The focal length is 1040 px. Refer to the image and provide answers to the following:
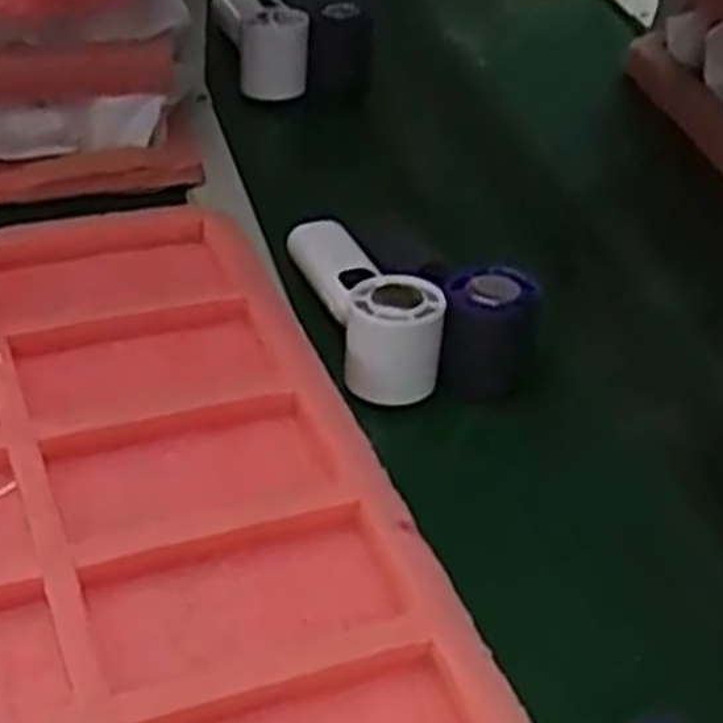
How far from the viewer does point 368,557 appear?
0.485m

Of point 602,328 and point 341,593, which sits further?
point 602,328

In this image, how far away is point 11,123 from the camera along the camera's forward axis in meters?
0.711

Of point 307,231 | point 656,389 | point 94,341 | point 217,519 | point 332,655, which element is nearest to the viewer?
point 332,655

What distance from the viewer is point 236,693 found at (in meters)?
0.414

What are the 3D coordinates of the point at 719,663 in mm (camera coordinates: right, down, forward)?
(241, 206, 726)

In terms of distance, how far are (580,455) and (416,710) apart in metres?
0.618

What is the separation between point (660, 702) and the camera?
74.1 cm

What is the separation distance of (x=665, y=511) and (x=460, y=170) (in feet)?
2.263

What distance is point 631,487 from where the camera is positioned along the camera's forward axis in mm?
1014

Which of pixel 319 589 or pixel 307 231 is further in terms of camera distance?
pixel 307 231

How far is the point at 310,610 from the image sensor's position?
455 mm

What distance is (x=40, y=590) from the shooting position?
441 millimetres

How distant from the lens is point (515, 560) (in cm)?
104.7

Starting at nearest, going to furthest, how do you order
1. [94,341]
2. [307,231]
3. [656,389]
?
1. [94,341]
2. [307,231]
3. [656,389]

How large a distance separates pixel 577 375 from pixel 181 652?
0.650 metres

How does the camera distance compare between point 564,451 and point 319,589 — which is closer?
point 319,589

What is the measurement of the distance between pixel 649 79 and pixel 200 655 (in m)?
0.695

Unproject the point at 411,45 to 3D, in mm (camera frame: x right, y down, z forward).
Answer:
(56, -386, 1358)

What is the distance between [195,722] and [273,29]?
60.8 cm

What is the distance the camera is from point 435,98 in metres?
1.438

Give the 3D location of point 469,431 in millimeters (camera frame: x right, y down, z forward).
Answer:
(102, 70, 1030)

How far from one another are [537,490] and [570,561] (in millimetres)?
76
